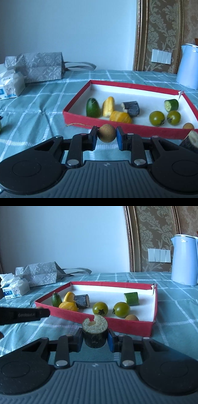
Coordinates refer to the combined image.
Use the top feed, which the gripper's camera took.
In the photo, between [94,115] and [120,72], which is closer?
[94,115]

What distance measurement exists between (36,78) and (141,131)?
0.438 m

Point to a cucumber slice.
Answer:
(171, 105)

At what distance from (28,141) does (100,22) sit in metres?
0.710

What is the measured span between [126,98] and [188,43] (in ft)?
2.995

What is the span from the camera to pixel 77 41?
0.648 meters

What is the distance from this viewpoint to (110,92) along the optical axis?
360 millimetres

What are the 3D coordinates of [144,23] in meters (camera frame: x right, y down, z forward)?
(0.276, -0.476, 0.558)

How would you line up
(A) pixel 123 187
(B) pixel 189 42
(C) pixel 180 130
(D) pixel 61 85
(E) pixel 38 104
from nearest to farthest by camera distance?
(A) pixel 123 187 → (C) pixel 180 130 → (E) pixel 38 104 → (D) pixel 61 85 → (B) pixel 189 42

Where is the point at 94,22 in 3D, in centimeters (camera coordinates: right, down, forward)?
(-3.3, -47.4, 59.6)

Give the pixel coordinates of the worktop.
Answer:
(39,106)

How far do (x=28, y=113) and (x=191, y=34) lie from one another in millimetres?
1233

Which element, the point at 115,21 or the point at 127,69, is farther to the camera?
the point at 127,69

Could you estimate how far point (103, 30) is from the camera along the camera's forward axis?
62.2 centimetres

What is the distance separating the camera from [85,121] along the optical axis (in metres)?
0.211

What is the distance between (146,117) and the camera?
251 millimetres

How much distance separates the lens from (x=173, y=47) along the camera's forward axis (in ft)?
2.128

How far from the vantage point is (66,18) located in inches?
22.36

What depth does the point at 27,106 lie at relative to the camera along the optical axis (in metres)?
0.284
